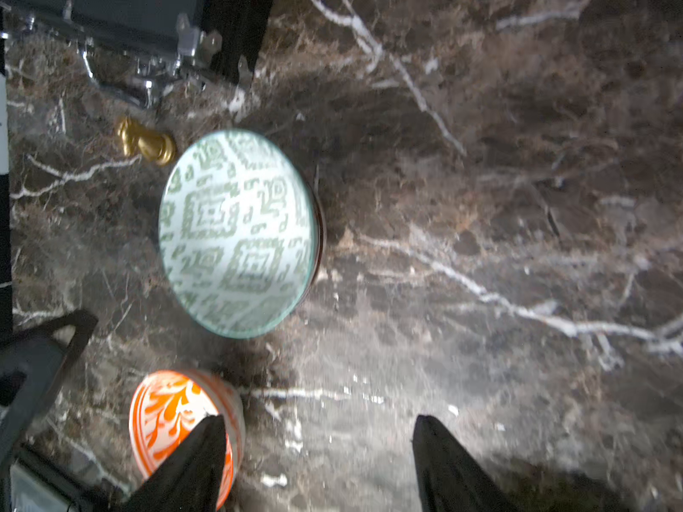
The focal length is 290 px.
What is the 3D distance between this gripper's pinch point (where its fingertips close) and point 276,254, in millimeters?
141

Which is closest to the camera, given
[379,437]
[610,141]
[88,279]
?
[610,141]

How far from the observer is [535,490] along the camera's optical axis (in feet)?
0.668

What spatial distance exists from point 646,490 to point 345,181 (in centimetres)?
26.1

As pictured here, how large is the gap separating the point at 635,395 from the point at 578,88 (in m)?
0.173

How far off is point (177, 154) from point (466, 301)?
0.949ft

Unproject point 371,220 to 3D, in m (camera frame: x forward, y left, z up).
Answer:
(0.225, -0.022, 0.025)

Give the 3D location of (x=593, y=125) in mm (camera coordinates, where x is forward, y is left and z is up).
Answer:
(184, -145, 71)

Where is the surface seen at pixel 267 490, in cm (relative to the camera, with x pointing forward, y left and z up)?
(27.0, 7.3, -21.4)

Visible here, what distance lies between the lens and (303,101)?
23.5 cm

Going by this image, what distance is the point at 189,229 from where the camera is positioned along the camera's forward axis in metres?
0.203

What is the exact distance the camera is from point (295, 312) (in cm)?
25.0

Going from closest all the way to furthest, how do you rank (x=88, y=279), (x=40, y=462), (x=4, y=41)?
(x=88, y=279)
(x=4, y=41)
(x=40, y=462)

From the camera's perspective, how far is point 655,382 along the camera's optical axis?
183 mm

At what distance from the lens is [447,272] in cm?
21.2

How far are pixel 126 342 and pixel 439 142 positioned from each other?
0.382 meters

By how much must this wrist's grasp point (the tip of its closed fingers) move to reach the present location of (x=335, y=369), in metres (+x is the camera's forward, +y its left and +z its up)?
(0.148, -0.003, -0.037)

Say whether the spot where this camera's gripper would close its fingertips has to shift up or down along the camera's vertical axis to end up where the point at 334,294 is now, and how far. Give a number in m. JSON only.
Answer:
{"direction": "up", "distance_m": 0.023}

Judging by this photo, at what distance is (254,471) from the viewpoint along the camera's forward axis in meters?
0.273

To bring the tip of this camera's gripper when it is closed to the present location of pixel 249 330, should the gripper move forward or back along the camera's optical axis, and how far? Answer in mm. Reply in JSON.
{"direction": "forward", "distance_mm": 83}

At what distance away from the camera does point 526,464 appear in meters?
0.204

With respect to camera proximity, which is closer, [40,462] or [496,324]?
[496,324]

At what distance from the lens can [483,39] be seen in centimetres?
19.7

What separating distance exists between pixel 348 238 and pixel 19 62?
0.503 meters

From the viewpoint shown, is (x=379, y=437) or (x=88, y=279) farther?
(x=88, y=279)

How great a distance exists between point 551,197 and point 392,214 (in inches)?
3.76

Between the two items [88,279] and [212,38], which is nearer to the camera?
[212,38]
